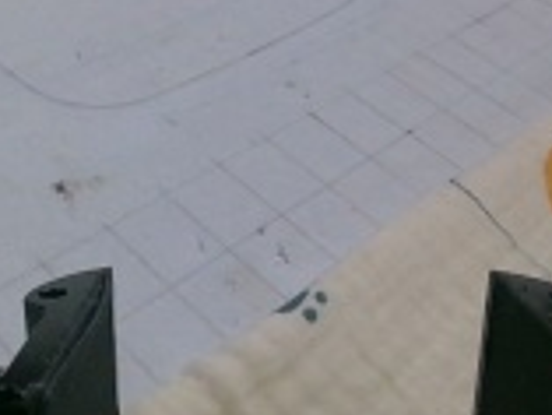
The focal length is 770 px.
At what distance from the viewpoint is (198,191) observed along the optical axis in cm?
20.4

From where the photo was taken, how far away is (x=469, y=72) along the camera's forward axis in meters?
0.273

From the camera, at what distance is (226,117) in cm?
22.9

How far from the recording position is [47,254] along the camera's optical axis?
0.585 feet

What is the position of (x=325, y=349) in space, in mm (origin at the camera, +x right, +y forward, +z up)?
(10, 160, -30)

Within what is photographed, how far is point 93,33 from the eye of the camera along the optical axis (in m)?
0.246

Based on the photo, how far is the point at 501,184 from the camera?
21.0cm

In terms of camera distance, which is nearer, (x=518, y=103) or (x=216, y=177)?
(x=216, y=177)

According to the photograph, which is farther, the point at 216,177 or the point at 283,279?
the point at 216,177

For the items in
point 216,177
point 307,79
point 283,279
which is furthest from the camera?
point 307,79

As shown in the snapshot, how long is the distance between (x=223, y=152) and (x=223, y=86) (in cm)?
3.1

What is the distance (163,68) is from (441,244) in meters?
0.104

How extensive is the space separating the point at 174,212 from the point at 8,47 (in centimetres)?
8.2

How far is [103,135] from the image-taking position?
21.3cm

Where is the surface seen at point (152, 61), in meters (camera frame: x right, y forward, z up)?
(-0.039, 0.242, 0.045)

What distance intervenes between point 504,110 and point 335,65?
0.057 meters

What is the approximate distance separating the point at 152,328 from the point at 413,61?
0.147 metres

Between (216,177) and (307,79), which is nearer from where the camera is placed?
(216,177)

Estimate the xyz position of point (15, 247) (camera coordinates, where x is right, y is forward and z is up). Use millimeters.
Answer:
(-62, 178, -10)

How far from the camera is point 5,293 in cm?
16.8

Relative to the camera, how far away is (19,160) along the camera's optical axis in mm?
199

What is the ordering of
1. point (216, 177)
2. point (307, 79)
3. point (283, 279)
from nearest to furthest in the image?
point (283, 279) → point (216, 177) → point (307, 79)

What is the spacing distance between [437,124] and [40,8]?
0.435 feet
